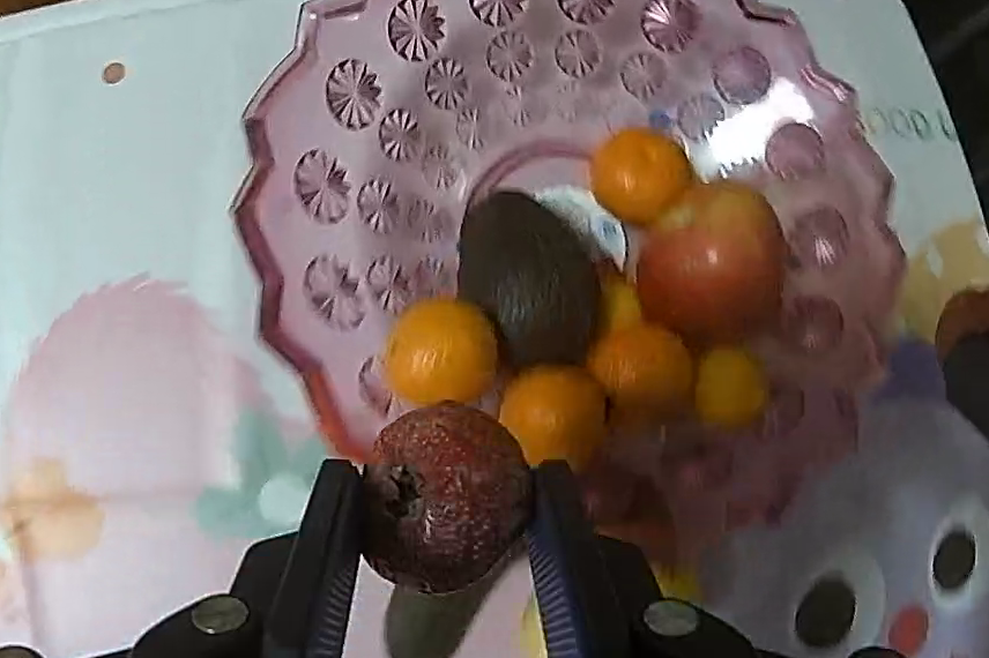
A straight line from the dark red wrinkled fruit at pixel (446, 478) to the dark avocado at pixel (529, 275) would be 6.1 in long.
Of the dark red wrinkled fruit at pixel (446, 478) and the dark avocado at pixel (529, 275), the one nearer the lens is the dark red wrinkled fruit.
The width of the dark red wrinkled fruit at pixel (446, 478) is 1.0 in.
